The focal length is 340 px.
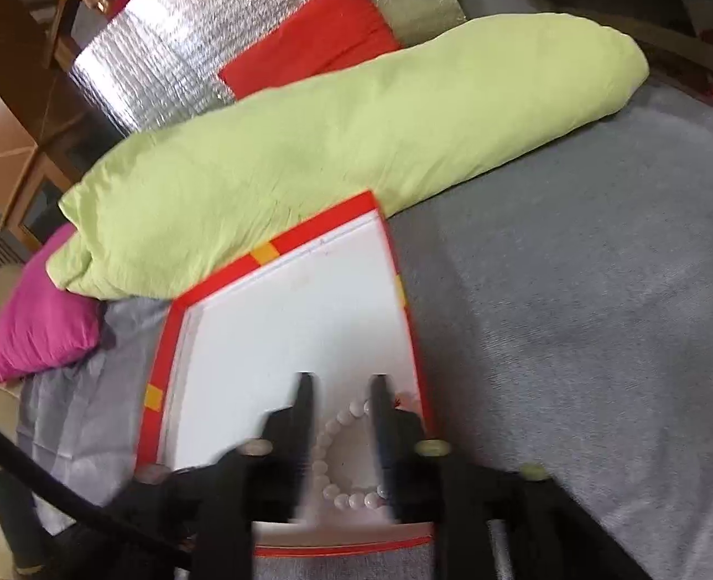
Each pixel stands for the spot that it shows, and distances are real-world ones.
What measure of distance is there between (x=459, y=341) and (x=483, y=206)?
0.13m

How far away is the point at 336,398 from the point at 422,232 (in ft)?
0.49

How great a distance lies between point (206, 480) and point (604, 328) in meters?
0.20

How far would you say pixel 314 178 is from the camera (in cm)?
31.3

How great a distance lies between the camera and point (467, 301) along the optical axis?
21.5 cm

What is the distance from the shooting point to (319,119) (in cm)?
29.7

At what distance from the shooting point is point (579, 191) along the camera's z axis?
0.726 feet

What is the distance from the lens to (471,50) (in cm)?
25.5

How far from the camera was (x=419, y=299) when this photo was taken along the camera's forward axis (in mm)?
235

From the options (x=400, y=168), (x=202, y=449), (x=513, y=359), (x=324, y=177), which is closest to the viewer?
(x=513, y=359)

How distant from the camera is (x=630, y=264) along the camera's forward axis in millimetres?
167

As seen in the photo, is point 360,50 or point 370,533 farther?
point 360,50

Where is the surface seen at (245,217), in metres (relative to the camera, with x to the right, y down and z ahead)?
(-0.116, -0.077, 0.337)

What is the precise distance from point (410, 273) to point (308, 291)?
3.59 inches

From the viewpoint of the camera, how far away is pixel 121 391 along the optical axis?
14.82 inches

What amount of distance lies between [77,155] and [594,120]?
3.731ft

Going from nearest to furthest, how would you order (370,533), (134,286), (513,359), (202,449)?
1. (370,533)
2. (513,359)
3. (202,449)
4. (134,286)

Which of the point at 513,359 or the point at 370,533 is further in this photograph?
the point at 513,359

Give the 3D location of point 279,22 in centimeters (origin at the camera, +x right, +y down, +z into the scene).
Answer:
(-18.0, -65.9, 63.0)

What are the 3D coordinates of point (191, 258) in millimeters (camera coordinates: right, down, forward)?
(-194, -38, 367)

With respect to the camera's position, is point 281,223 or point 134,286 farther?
point 134,286

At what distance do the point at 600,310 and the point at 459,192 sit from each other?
167mm

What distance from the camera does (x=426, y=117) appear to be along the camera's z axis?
0.870ft
